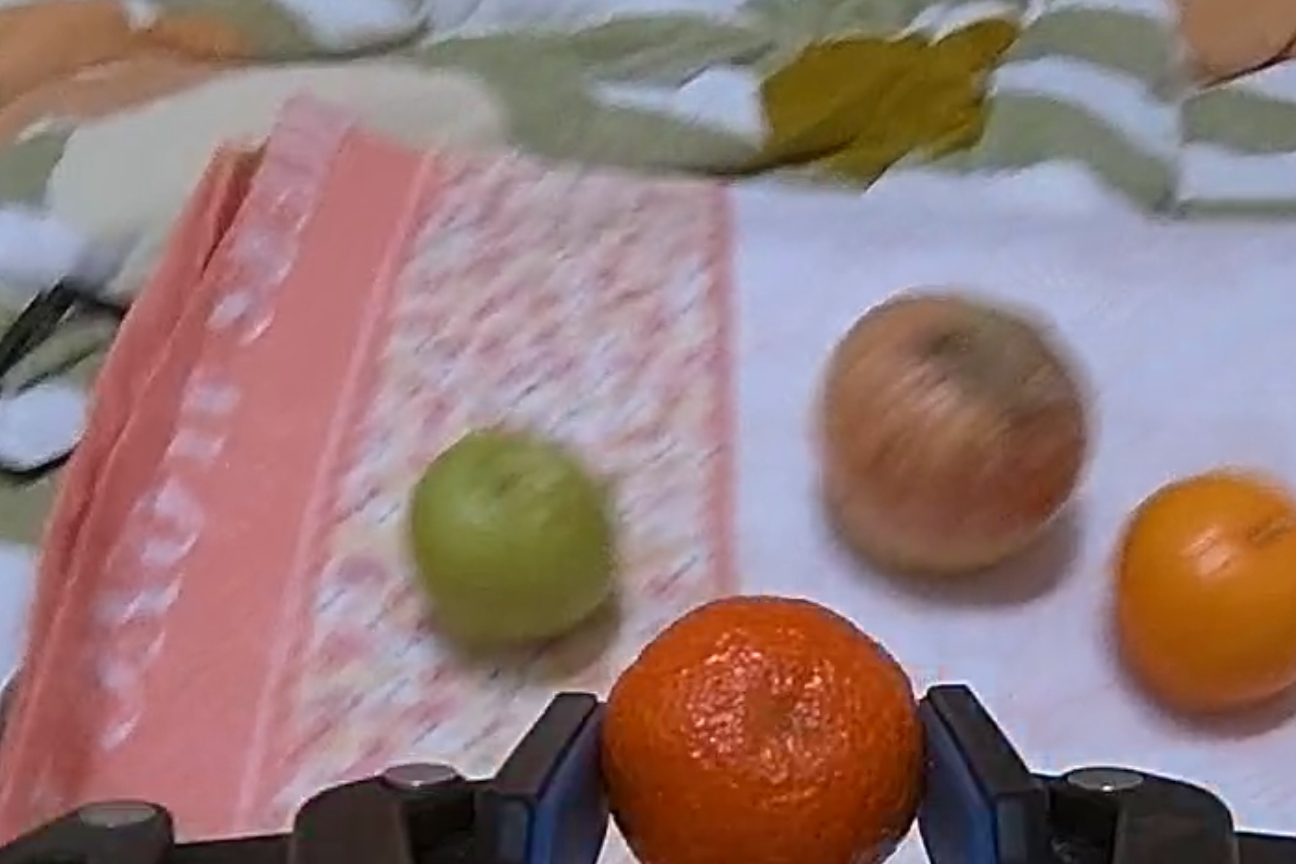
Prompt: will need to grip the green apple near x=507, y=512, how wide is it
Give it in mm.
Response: 48 mm

